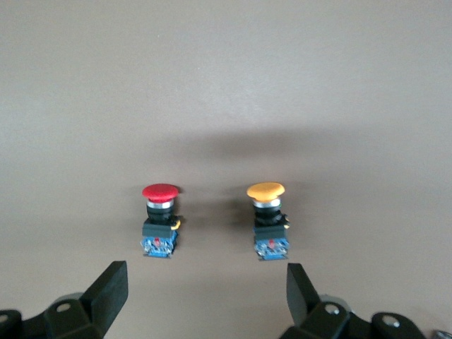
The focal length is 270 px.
Q1. how much to nudge the hand left or right for the red-capped button located at (159, 193)
Give it in cm. Answer in JSON. Positive means right.
A1. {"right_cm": -6.1}

Q2. Do I correct left or right to get aligned with the yellow-capped button located at (264, 192)? Answer in JSON.
A2. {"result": "right"}

Q3. Is the yellow-capped button located at (264, 192) still farther away than 9 cm along the line the tool tip is pointing? Answer in JSON.
A3. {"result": true}

Q4. Work out whether, in its camera frame, the gripper shifts up or down to point straight at the red-capped button located at (159, 193). Answer in JSON.
A4. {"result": "up"}

Q5. Tell me how much farther the gripper must advance to line up with the red-capped button located at (159, 193). Give it in cm. Answer in JSON.
A5. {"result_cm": 13.1}

